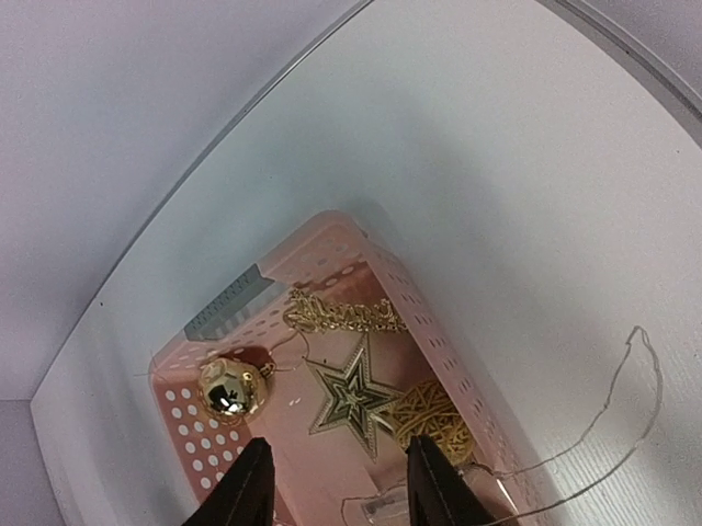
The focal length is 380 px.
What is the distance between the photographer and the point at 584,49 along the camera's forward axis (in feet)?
0.720

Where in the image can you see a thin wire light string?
(607, 406)

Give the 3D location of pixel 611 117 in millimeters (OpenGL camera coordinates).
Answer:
(190, 104, -207)

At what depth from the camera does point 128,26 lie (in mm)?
248

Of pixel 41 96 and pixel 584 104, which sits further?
pixel 41 96

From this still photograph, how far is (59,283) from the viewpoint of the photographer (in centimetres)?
44.4

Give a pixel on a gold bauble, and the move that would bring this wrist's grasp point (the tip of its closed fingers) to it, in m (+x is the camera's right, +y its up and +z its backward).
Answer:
(231, 388), offset (-0.085, -0.043, -0.176)

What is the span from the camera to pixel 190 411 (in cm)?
27.2

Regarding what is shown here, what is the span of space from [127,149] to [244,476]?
1.293 ft

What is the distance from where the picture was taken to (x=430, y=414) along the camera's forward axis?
0.194 metres

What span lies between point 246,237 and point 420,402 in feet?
0.719

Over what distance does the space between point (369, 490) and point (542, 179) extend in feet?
0.842

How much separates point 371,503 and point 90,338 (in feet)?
1.521

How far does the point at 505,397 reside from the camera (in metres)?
0.220

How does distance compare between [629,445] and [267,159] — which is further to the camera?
[267,159]

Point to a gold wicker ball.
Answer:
[433, 416]

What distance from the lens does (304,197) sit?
0.317 m

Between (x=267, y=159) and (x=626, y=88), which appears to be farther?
(x=267, y=159)

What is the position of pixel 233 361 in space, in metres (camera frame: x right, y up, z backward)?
(-0.087, -0.076, -0.281)

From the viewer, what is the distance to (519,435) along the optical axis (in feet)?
0.692

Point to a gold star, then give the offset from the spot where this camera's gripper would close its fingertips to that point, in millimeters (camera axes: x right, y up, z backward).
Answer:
[353,400], offset (8, -48, -171)
